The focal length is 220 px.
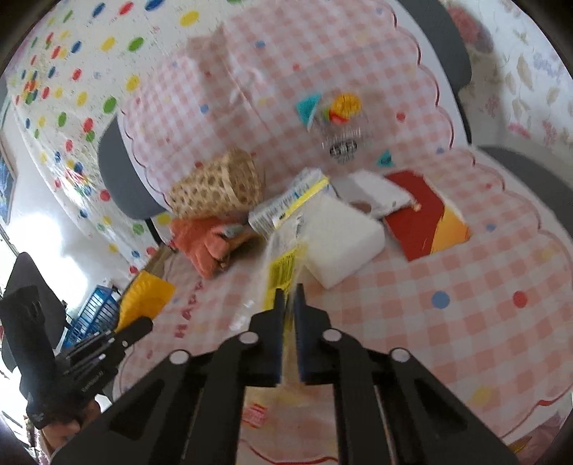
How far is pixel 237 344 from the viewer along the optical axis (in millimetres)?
74

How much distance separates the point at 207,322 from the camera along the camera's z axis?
0.212m

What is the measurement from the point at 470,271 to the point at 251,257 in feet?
0.761

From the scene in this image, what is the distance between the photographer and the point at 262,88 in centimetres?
26.0

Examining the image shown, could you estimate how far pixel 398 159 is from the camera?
0.958ft

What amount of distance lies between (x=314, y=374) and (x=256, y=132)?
0.326 m

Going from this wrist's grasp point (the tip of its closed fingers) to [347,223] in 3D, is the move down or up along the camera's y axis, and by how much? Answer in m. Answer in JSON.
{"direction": "up", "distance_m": 0.053}

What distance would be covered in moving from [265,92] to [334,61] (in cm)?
11.1

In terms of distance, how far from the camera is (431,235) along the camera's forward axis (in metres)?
0.167

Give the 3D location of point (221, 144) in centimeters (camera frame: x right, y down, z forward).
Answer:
(-10.0, -15.1, 30.9)

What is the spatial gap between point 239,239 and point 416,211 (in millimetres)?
198

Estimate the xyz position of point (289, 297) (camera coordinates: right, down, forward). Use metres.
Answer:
(0.002, 0.030, 0.119)

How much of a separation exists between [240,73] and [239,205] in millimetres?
204

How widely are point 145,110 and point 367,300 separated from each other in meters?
0.466

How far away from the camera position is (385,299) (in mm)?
153

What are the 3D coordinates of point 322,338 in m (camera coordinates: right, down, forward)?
(0.014, 0.036, 0.077)

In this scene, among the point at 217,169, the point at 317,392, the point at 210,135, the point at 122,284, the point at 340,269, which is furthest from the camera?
the point at 122,284

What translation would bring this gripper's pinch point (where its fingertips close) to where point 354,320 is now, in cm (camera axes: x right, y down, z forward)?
(5.0, 2.2, 2.3)

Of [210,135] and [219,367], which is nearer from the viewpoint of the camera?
[219,367]

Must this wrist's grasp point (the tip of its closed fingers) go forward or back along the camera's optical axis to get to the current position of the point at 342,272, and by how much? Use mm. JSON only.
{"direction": "forward", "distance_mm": 47}

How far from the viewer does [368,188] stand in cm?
24.8

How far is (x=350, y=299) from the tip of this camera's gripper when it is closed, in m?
0.063

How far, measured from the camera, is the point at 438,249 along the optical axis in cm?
15.9

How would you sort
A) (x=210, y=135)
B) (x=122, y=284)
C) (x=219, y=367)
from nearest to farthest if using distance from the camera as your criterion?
(x=219, y=367) < (x=210, y=135) < (x=122, y=284)

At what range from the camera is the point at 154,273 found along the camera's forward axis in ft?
1.215

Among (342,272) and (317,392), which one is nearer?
(317,392)

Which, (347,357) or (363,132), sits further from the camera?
(363,132)
